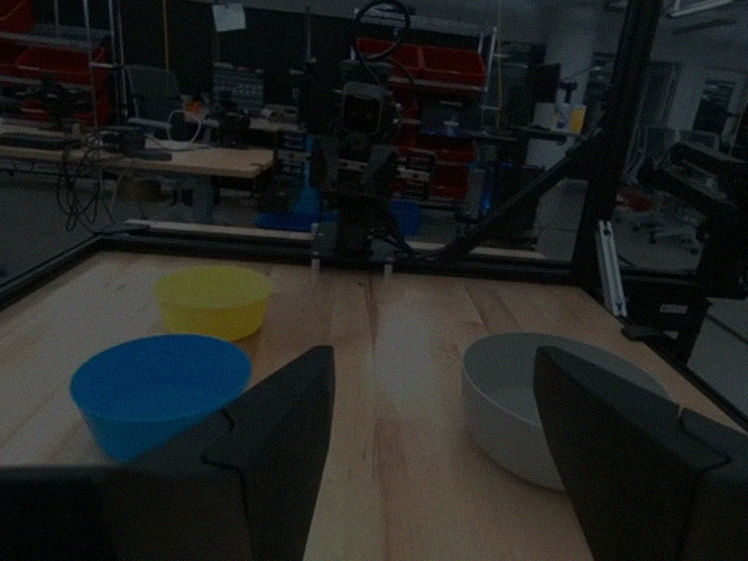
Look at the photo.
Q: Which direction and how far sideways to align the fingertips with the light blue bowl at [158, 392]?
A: Left 20.0 cm.
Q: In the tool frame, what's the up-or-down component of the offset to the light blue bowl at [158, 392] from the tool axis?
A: Down 16.3 cm.
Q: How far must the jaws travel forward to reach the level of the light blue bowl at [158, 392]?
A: About 25.4 cm.
